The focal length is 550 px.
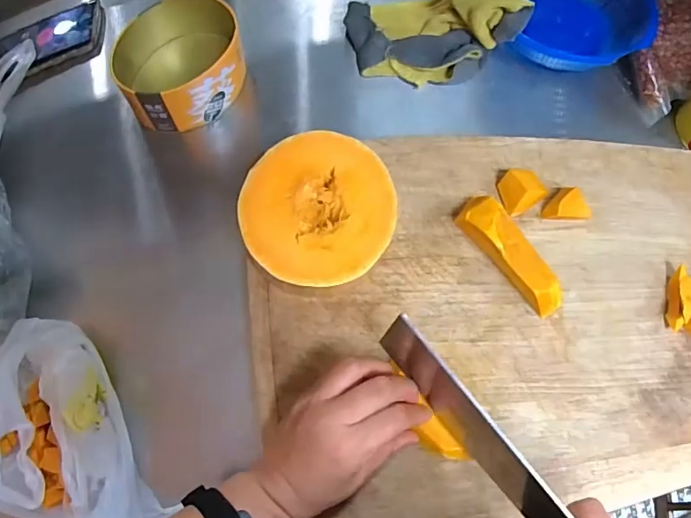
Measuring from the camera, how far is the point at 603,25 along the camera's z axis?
52.8cm

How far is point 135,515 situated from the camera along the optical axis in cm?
38.9

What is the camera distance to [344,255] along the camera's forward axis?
390 mm

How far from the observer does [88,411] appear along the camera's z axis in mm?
362

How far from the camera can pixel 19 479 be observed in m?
0.387

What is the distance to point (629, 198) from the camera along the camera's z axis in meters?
0.455

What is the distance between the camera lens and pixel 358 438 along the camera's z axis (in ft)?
1.078

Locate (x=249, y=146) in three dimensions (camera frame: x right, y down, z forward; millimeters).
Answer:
(-99, -114, 535)

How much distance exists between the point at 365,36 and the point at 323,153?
0.563 feet

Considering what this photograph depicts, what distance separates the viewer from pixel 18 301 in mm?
423

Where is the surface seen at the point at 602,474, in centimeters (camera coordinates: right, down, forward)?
(21.2, 17.8, 39.2)

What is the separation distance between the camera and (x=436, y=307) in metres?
0.427

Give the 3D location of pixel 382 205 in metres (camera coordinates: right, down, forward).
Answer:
(0.026, -0.039, 0.403)
